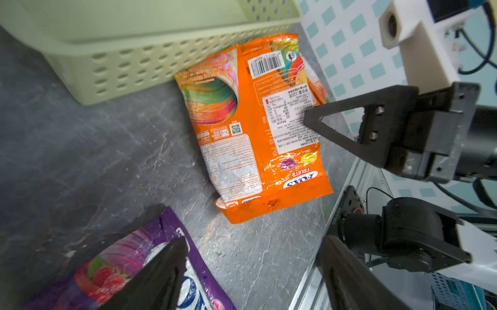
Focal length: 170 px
Relative to where the orange bag located at (246, 91) is, is the basket located at (114, 47) farther from the lens or closer to it?

closer

What's the sideways direction that gets the gripper clear of the basket located at (114, 47)?

right

To get to the purple bag located at (85, 289), must the orange bag located at (246, 91) move right or left in the picture?

left

Tell me whether the purple bag located at (85, 289) has to head closer to the camera or farther from the camera to reach the orange bag located at (246, 91).

farther

On the screen, which way vertically is the basket located at (114, 47) from the purple bag located at (85, 289)? Up or down?

up

To drag the orange bag located at (246, 91) across to the purple bag located at (85, 289), does it go up or down in the image?

down

